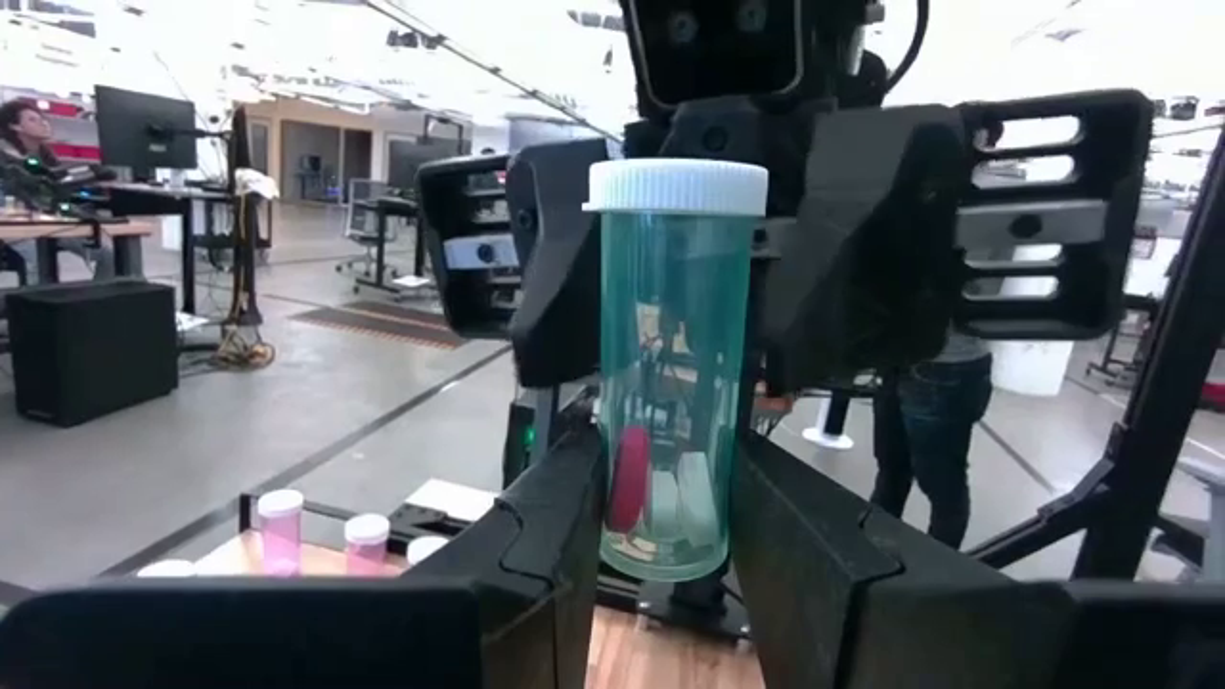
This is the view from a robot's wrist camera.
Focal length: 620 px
the cap located at [644, 184] distance to camera (cm): 8.6
object length the cap located at [644, 184] (cm): 2.6
